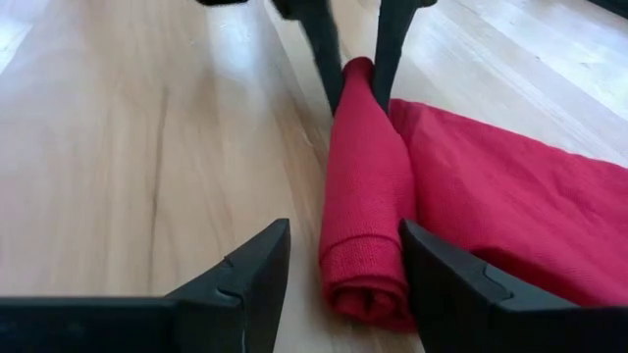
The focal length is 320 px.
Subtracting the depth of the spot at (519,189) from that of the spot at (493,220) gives -2.7 cm.
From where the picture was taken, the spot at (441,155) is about 14.1 cm away.
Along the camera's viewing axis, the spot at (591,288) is 10.5 cm out.
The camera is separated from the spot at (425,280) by 8.4 cm.
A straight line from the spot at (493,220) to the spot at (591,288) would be 3.6 cm long.
